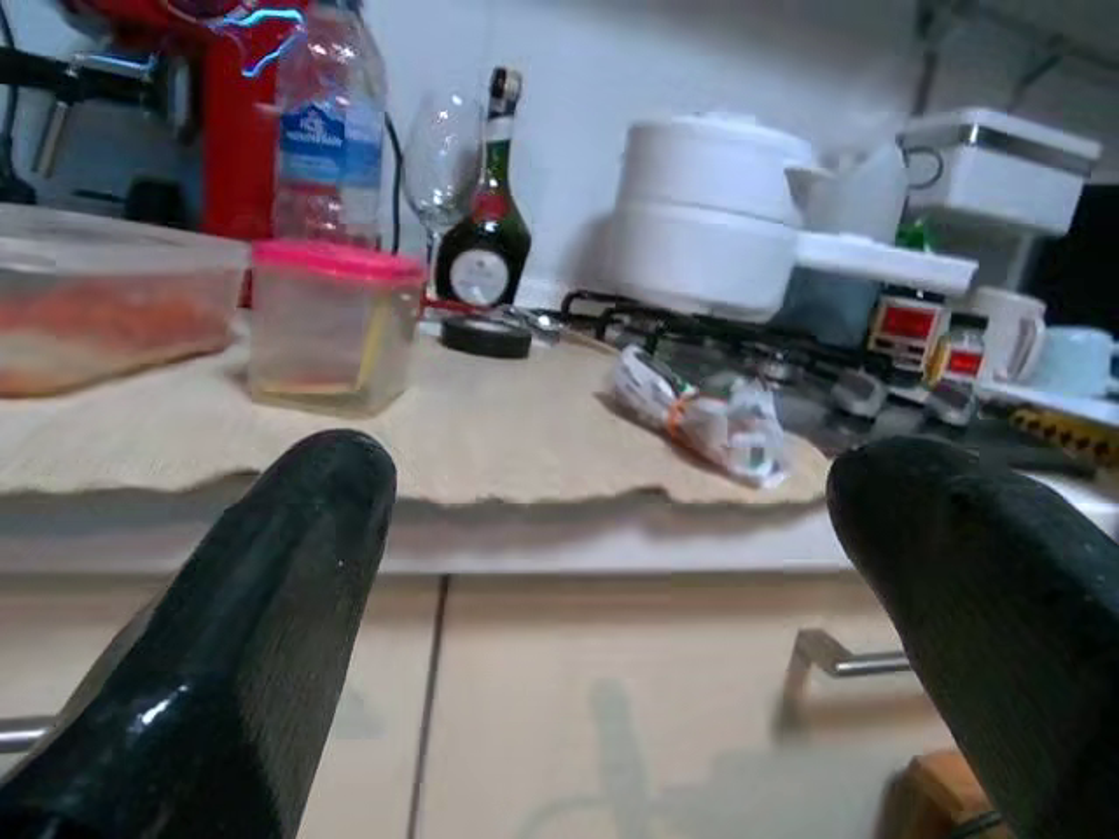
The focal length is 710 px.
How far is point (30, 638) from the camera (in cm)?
23.9
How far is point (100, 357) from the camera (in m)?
0.291
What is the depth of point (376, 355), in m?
0.305
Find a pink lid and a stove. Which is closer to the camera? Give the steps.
Pink lid: pixel (327, 263), depth: about 29.3 cm
Stove: pixel (801, 367), depth: about 55.9 cm
Compare the depths: 29.3 < 55.9
Answer: pink lid
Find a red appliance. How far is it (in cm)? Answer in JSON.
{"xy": [228, 39], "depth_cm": 49.8}
